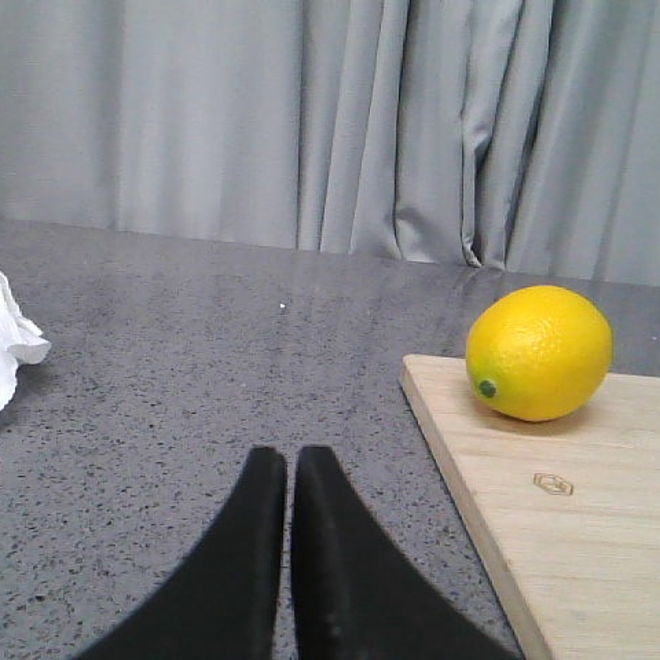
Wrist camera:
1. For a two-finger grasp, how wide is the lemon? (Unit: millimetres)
71
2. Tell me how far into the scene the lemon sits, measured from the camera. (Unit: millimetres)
327
